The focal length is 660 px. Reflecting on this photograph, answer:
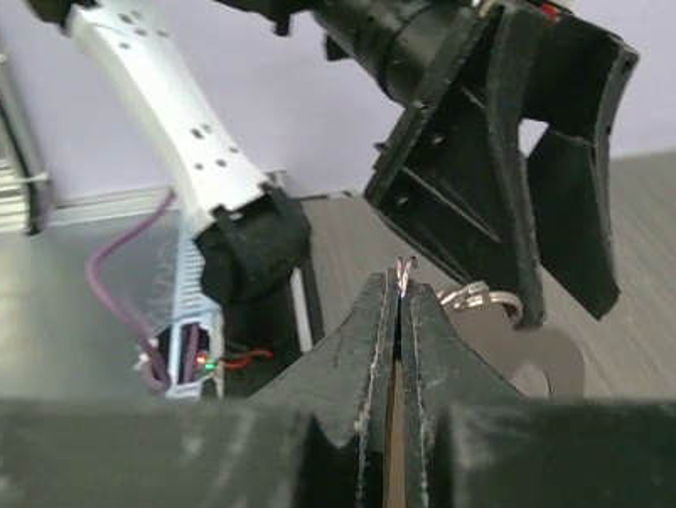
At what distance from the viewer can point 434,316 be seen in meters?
0.116

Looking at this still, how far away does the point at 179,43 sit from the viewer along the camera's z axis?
761 millimetres

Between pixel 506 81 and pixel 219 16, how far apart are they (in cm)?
59.2

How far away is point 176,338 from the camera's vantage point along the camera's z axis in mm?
646

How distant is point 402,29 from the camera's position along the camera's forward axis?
280mm

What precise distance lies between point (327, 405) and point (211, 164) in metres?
0.466

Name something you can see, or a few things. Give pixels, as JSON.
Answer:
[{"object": "keyring", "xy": [486, 296]}]

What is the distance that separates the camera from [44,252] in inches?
30.76

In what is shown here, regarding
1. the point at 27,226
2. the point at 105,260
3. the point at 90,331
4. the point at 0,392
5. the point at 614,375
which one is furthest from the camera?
the point at 27,226

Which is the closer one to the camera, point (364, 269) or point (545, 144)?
point (545, 144)

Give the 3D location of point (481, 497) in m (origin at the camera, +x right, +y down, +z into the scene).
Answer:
(0.007, 0.012, 0.032)

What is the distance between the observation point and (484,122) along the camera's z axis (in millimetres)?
237

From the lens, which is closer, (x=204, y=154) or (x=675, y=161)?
(x=204, y=154)

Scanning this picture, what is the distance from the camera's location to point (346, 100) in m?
0.832

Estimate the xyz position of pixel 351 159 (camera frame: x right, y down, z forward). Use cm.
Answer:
(1.9, -12.7, 88.3)

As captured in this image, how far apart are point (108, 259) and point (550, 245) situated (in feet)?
1.905

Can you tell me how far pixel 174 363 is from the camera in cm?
61.8

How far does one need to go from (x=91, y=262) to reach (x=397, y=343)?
691 millimetres
